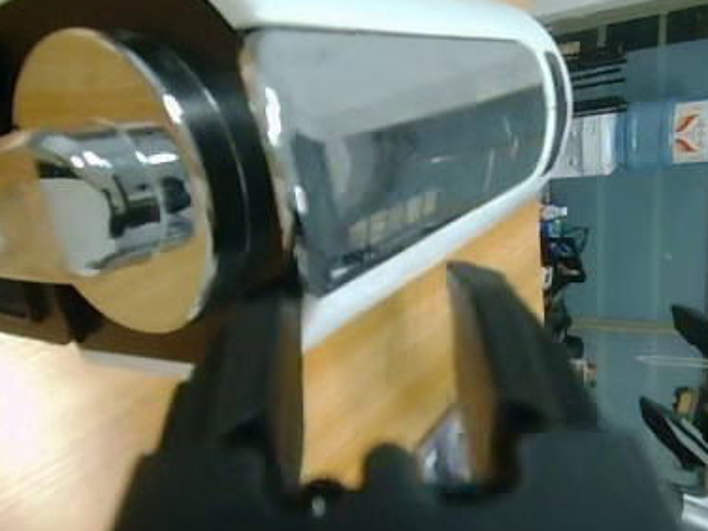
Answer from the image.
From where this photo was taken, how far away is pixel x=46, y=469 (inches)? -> 11.0 inches
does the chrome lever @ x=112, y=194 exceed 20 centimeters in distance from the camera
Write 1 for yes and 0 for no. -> 0
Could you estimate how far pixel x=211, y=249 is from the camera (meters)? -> 0.117 meters
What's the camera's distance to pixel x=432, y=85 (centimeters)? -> 15.6 centimeters
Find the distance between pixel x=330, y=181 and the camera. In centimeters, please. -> 12.4 centimeters
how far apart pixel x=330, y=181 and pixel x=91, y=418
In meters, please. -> 0.245 meters
